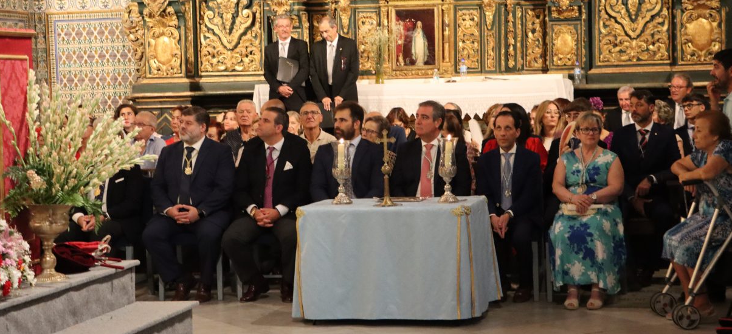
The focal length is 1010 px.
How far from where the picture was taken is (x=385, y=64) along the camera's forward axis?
1185 centimetres

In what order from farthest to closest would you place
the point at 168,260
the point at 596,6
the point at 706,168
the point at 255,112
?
the point at 596,6, the point at 255,112, the point at 168,260, the point at 706,168

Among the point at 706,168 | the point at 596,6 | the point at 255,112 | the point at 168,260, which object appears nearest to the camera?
the point at 706,168

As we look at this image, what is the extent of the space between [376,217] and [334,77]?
430 centimetres

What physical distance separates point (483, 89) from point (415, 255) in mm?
5020

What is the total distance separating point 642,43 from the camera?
11.3m

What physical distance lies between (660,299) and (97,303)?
11.2 feet

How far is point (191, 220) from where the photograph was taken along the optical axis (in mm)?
7334

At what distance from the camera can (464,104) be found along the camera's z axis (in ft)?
35.3

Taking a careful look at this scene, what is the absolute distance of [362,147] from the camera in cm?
741

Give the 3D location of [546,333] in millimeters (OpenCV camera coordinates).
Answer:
(1064, 980, 5932)

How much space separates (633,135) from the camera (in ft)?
24.5

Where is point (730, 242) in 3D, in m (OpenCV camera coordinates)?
(2.19, 0.45, 6.02)

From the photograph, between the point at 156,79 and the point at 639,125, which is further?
the point at 156,79

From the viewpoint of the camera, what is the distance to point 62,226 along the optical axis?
4.82 metres

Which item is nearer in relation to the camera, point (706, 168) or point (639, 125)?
point (706, 168)

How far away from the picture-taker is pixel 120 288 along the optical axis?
17.1 feet

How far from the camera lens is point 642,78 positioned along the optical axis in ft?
36.8

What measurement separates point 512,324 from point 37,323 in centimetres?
294

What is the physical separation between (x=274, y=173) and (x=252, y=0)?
209 inches

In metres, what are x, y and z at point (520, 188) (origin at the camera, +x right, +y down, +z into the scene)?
(1.09, 0.15, 7.12)

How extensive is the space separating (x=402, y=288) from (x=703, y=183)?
1.94 metres

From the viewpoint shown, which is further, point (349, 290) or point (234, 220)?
point (234, 220)
